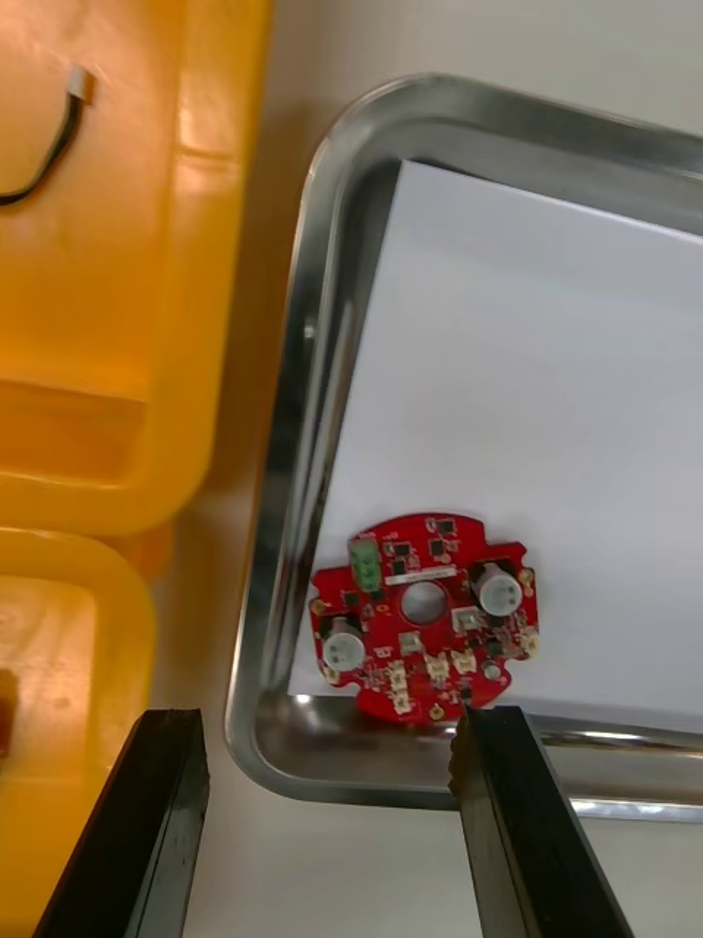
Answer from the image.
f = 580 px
> In the camera image, is the circuit board at <416, 617> up or down from the metal tray at <347, 194>?
down
> Quick check: is the circuit board at <416, 617> narrow enough for fingers that open to 5 cm?
nope
